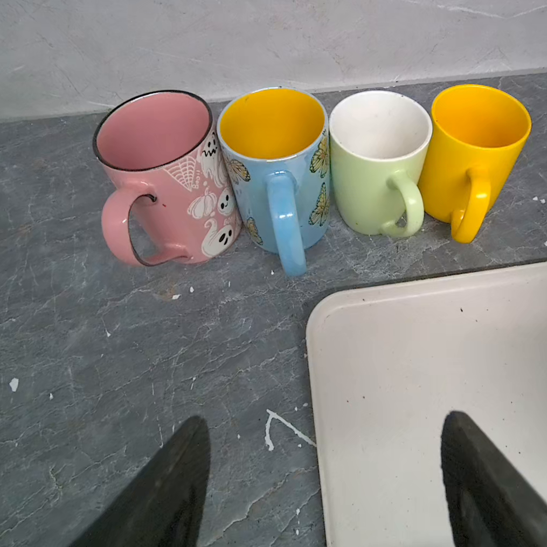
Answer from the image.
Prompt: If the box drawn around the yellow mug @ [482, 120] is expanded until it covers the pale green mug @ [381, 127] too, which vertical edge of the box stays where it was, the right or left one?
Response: Right.

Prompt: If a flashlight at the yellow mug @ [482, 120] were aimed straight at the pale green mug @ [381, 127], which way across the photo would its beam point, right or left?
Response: Left.

